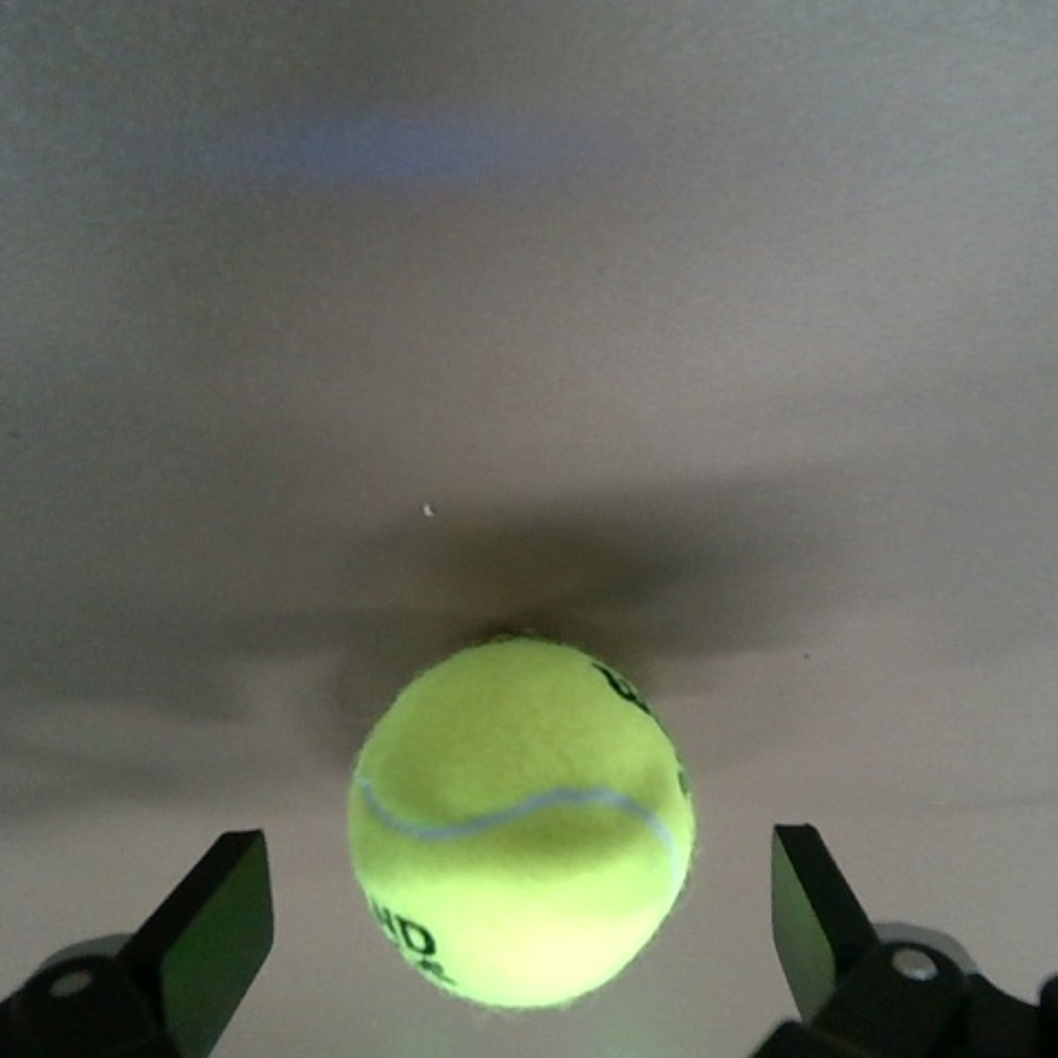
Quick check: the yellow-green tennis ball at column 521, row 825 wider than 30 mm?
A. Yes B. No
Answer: A.
